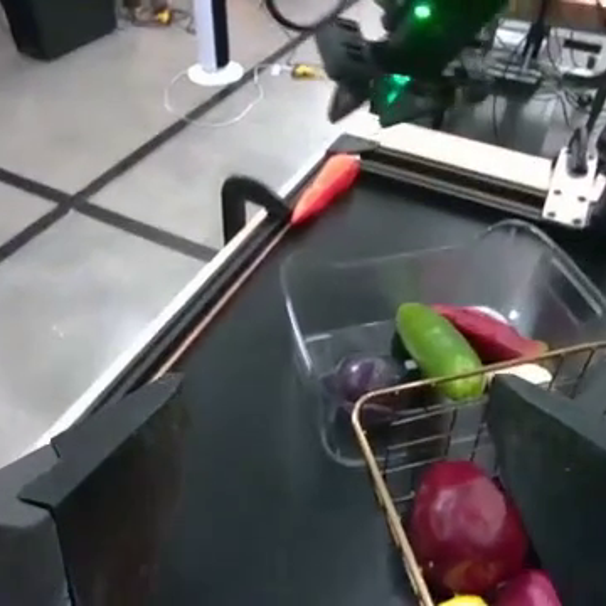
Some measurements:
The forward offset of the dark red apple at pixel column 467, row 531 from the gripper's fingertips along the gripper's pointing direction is 17.6 cm.
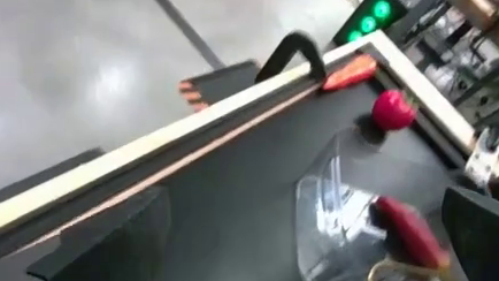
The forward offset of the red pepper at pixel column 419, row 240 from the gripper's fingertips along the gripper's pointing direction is 32.9 cm.
